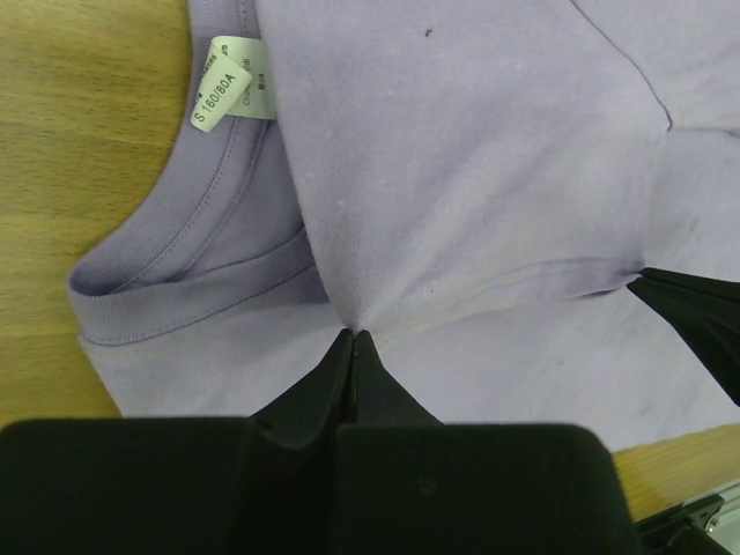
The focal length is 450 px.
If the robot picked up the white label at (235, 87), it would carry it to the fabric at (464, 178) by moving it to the right in the frame.
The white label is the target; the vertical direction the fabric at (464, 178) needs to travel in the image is up.
